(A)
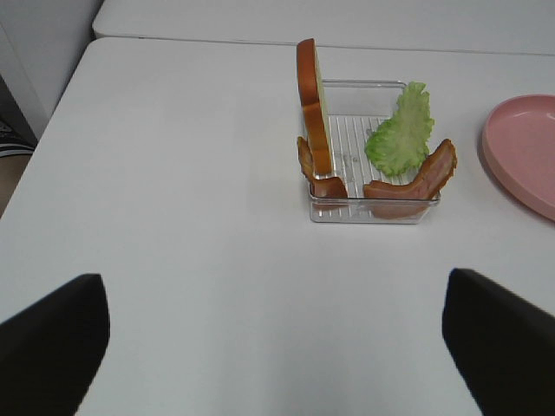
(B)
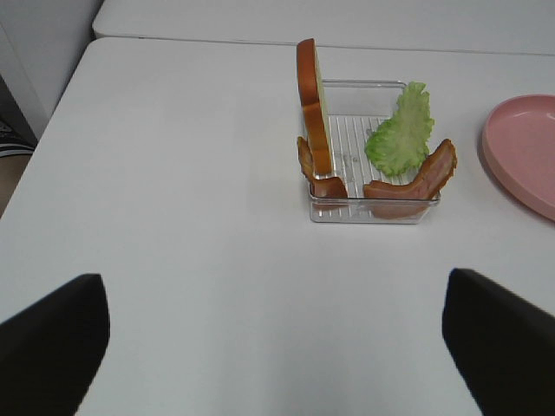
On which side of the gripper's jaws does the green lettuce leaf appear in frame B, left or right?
right
